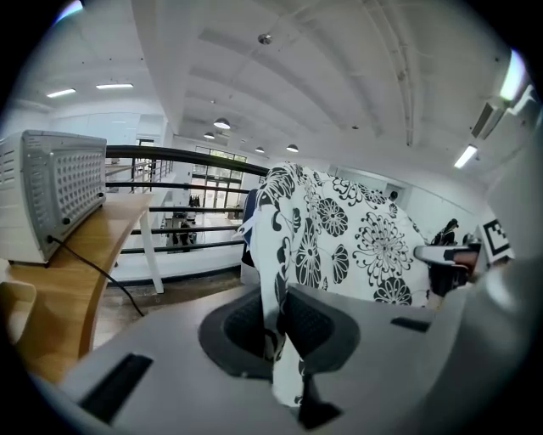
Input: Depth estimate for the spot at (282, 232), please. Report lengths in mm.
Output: 99 millimeters.
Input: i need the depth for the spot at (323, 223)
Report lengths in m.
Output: 0.169 meters.
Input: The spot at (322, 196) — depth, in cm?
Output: 17.9 centimeters.
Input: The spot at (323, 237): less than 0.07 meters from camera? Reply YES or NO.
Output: NO.
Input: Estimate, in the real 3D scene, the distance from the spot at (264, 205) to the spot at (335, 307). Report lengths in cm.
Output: 8.5 centimeters.
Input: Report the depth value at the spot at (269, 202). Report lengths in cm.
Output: 10.3 centimeters.
